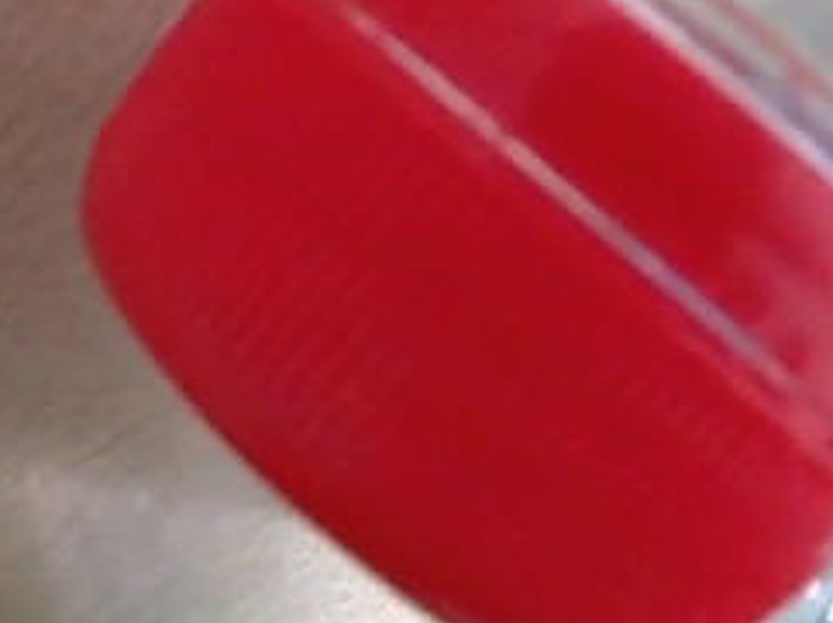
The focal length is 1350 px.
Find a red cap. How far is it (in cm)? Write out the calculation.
Pixel: (545, 321)
Edge pixels: (298, 502), (714, 72)
Size in the image = √((714 - 298)² + (502 - 72)²) = 598 px
True size ≈ 1.9 cm
Distance from the camera = focal length × true size / size in the image = 1350 × 1.9 / 598 = 4.3 cm
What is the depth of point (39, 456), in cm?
7.8
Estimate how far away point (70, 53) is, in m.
0.065
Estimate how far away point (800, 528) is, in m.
0.044
